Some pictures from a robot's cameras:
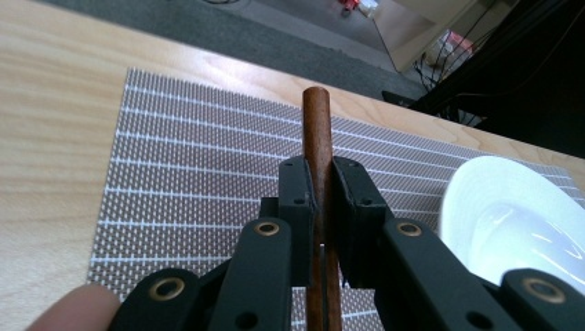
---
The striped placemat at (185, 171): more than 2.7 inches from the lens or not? yes
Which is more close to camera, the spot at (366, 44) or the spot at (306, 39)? It's the spot at (306, 39).
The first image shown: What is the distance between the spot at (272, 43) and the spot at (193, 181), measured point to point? That's roughly 53.8 inches.
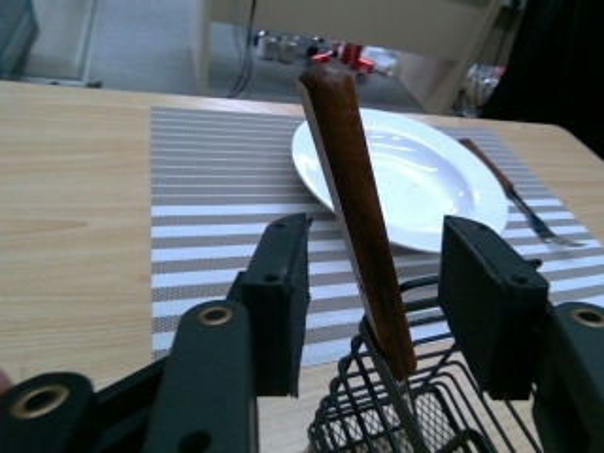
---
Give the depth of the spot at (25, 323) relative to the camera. Approximately 9.9 inches.
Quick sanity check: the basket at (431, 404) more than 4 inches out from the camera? yes
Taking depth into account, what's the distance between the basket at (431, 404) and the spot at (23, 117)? Best guess: 16.1 inches.
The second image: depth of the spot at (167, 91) 68.7 inches.
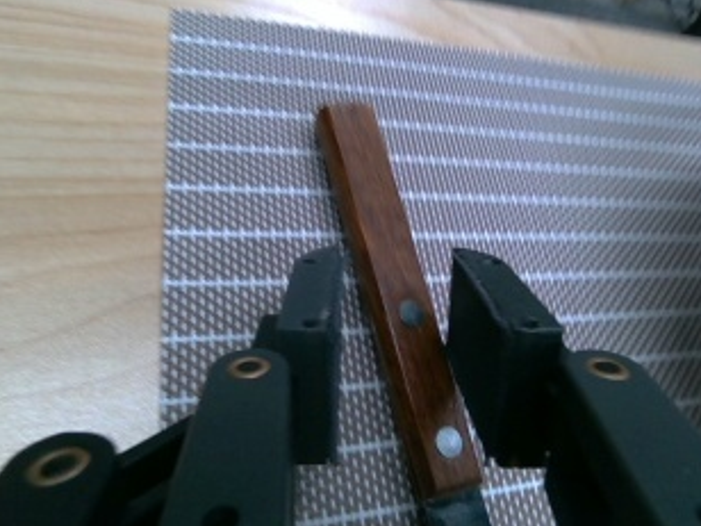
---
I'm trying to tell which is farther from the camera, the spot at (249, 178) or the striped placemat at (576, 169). The striped placemat at (576, 169), I'd say.
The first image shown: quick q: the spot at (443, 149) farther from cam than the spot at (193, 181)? yes
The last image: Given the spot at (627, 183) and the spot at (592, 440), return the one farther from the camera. The spot at (627, 183) is further away.
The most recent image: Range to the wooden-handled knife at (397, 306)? 3.8 inches, roughly.
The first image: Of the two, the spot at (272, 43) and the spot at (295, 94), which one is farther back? That would be the spot at (272, 43).
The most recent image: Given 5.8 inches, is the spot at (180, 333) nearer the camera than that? yes
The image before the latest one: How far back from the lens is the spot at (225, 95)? It's 70.9 inches away.
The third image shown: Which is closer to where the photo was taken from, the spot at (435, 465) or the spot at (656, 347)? The spot at (435, 465), I think.
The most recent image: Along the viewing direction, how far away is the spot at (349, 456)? The spot at (349, 456) sits about 4.2 inches away.
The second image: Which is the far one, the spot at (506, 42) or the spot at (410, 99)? The farther one is the spot at (410, 99).
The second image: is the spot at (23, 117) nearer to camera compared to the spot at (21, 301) no
